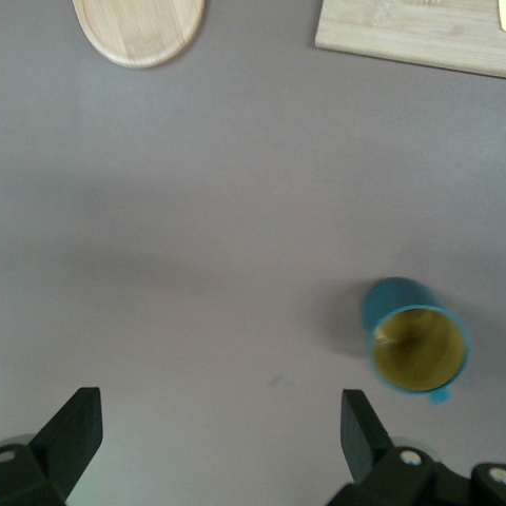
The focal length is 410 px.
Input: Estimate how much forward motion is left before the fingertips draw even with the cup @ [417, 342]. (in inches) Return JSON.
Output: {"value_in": 9.7}
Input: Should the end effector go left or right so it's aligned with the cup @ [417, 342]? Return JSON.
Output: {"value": "right"}
